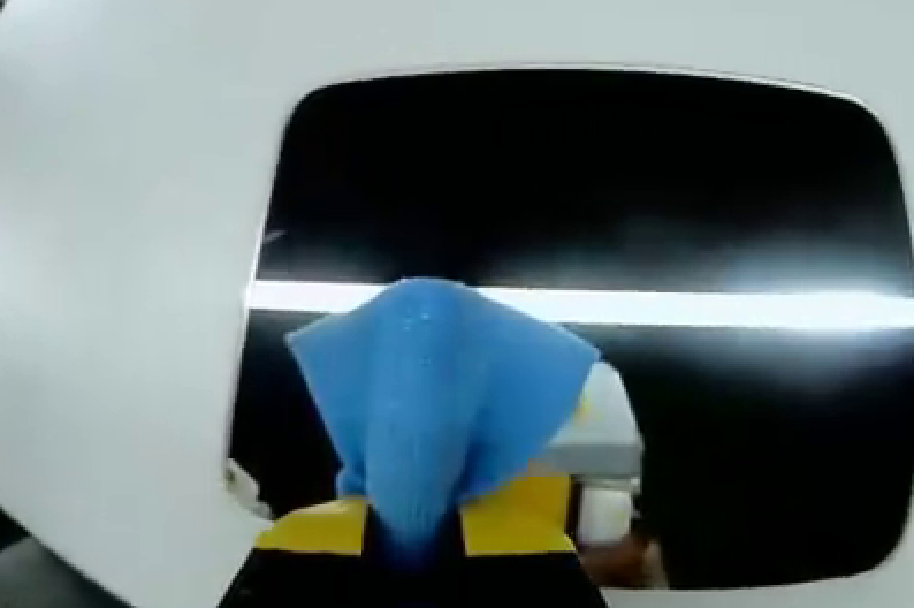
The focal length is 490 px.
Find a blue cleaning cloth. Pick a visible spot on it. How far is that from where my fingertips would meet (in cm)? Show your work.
Where the fingertips would meet: at (429, 483), depth ≈ 12.8 cm
Blue cleaning cloth: at (436, 390), depth ≈ 10.0 cm
Ahead = object depth - fingertip depth = 10.0 - 12.8 = -2.8 cm
Right of the fingertips ≈ -0.1 cm
Down from the fingertips ≈ -3.3 cm
Total distance = sqrt(ahead^2 + right^2 + down^2) = sqrt((-2.8)^2 + (-0.1)^2 + (-3.3)^2) = 4.3 cm
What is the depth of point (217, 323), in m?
0.171
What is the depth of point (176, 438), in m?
0.167
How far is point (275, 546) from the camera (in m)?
0.080
